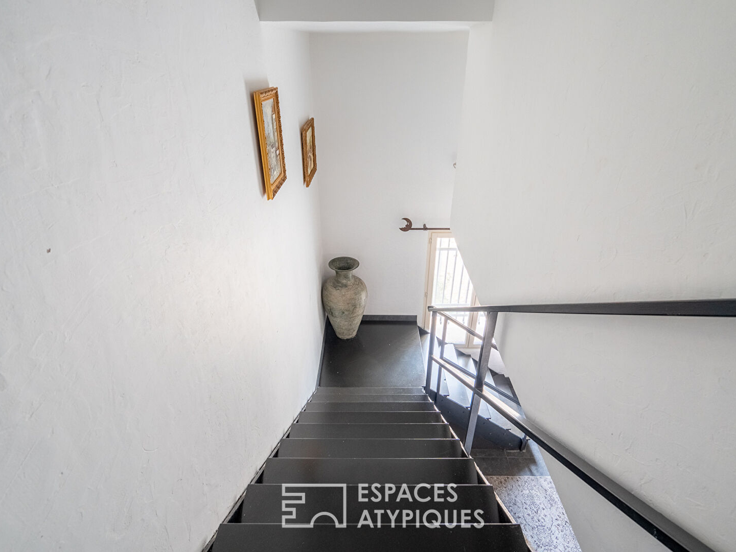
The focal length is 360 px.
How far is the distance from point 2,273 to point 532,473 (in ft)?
10.5

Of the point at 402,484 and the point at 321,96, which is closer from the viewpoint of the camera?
the point at 402,484

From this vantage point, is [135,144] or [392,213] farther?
[392,213]

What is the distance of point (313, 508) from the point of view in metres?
1.33

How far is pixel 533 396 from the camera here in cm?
134

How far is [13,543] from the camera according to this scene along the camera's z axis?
57 centimetres

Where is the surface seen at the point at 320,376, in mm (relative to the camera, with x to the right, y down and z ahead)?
(-484, 1041, 3757)

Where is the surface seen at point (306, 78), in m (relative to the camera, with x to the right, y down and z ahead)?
(-0.51, -1.66, 3.07)

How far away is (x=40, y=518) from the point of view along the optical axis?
0.61 meters

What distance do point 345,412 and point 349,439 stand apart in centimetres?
63

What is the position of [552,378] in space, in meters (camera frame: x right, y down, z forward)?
(0.62, 0.34, 1.18)

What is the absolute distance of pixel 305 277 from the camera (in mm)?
3024

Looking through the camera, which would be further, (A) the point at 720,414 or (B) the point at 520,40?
(B) the point at 520,40

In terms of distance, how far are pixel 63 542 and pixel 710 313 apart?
114cm

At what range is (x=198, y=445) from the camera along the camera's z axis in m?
1.10

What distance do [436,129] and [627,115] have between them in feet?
10.0

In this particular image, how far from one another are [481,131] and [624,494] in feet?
5.94

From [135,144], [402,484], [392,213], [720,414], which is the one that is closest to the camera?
[720,414]

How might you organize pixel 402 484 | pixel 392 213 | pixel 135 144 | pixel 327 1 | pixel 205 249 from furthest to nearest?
pixel 392 213, pixel 327 1, pixel 402 484, pixel 205 249, pixel 135 144

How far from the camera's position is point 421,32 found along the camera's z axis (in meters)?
3.24

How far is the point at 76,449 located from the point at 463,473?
1.34 m

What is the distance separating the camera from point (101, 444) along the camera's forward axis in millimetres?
727

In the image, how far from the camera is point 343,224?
4.14 meters
